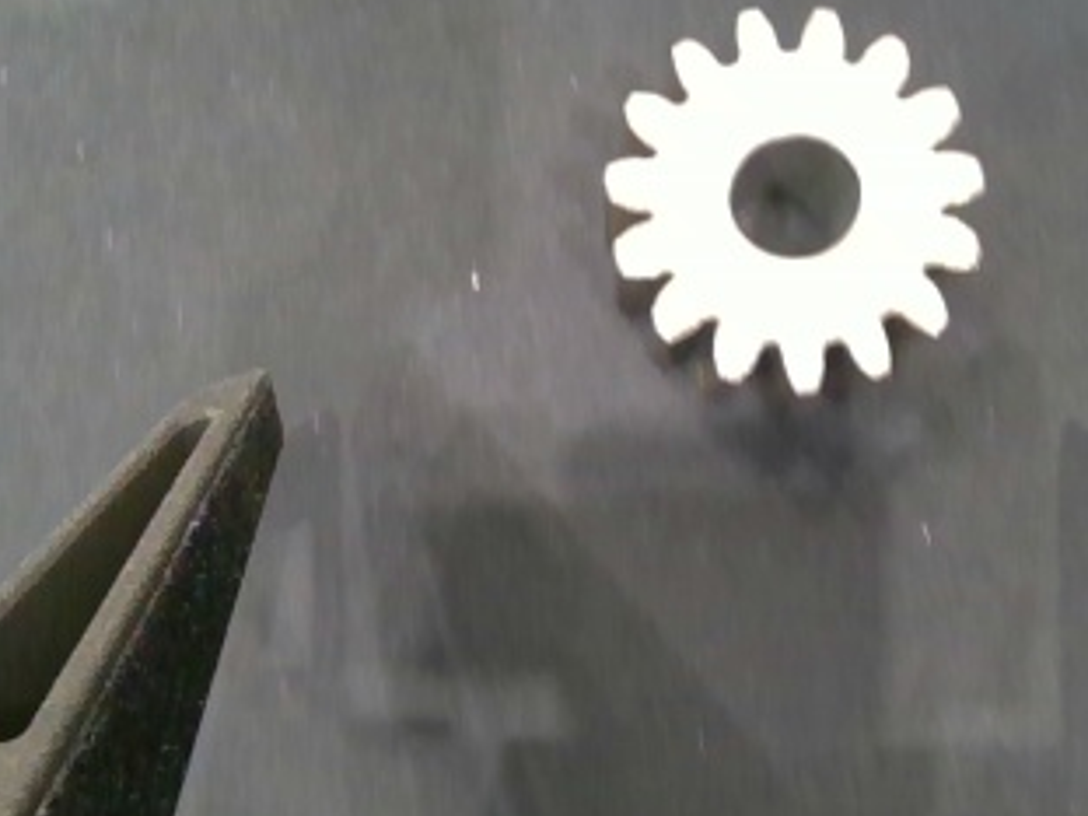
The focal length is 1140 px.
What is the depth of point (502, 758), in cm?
14.8
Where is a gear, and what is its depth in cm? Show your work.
Location: (795, 306)
Opposite edges: (794, 50), (794, 390)
Apparent size = 390 - 50 = 340 px
True size ≈ 3.9 cm
Depth = focal length * true size / apparent size = 1140 * 3.9 / 340 = 13.1 cm
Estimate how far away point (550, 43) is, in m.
0.152
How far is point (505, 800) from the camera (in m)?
0.147
